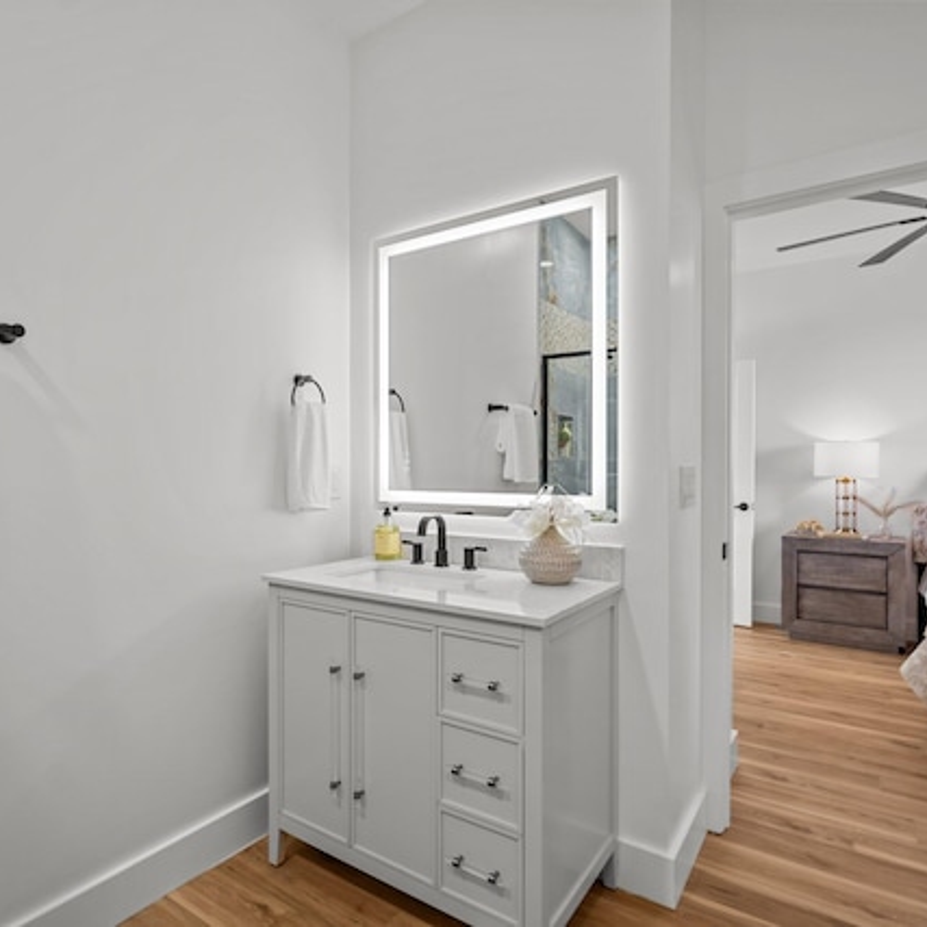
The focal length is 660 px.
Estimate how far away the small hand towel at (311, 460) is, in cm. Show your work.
Edges: (308, 397), (307, 511)
True size ≈ 38.7 cm
Size in pixels = √((308 − 307)² + (511 − 397)²) = 114 px
Distance = focal length × true size ÷ size in pixels = 660 × 38.7 ÷ 114 = 224.1 cm
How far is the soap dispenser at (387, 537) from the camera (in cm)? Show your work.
Edges: (388, 506), (386, 560)
True size ≈ 19.2 cm
Size in pixels = √((388 − 386)² + (560 − 506)²) = 54 px
Distance = focal length × true size ÷ size in pixels = 660 × 19.2 ÷ 54 = 234.7 cm
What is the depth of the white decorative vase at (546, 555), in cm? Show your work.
Edges: (529, 540), (572, 582)
True size ≈ 17.4 cm
Size in pixels = √((572 − 529)² + (582 − 540)²) = 60 px
Distance = focal length × true size ÷ size in pixels = 660 × 17.4 ÷ 60 = 191.4 cm
